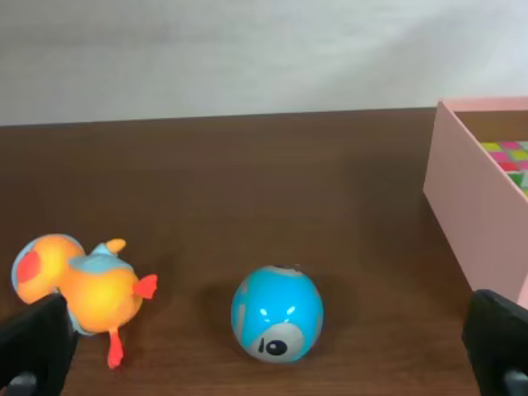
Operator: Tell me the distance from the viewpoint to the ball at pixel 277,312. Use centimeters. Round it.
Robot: 24cm
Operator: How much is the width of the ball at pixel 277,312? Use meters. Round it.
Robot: 0.06m
